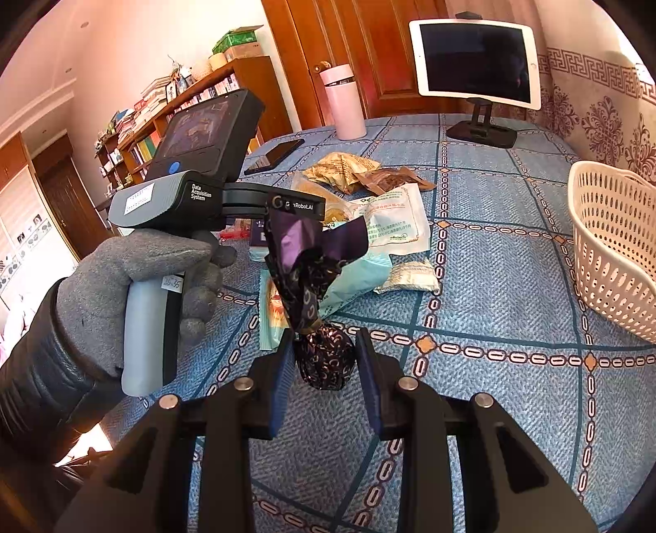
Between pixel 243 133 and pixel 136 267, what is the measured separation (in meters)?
0.106

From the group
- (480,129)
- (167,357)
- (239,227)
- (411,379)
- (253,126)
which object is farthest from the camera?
(480,129)

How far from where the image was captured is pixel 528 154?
0.964 ft

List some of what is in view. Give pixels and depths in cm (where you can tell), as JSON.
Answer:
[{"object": "dark purple wrapped candy", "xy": [323, 362], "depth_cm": 11.1}, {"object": "cream perforated basket", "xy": [616, 250]}]

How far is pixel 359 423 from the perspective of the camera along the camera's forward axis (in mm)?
120

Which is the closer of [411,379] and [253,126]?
[411,379]

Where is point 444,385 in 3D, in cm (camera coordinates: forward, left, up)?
(12.2, -6.6, -6.7)

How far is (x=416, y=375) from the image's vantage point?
0.132 m

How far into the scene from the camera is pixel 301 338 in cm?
11.5

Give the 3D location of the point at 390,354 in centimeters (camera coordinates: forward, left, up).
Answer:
(14.7, -3.9, -5.4)

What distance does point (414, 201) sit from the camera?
0.224m

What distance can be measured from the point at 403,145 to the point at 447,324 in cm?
35.6

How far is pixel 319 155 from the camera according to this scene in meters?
0.443

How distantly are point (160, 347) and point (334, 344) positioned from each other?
0.101 meters

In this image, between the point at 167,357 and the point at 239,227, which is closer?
the point at 167,357

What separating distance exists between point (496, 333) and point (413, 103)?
103.7cm

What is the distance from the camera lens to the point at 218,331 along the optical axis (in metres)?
0.194

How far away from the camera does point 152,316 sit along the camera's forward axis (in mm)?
115
